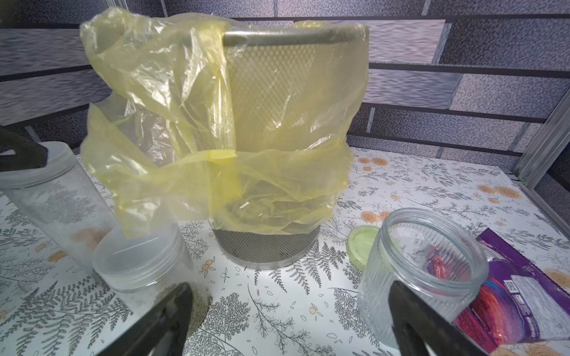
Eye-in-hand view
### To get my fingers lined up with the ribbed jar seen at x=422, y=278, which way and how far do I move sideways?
Right: 10.3 centimetres

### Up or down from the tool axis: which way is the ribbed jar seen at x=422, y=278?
Down

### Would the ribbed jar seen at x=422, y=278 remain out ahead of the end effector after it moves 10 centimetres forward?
No

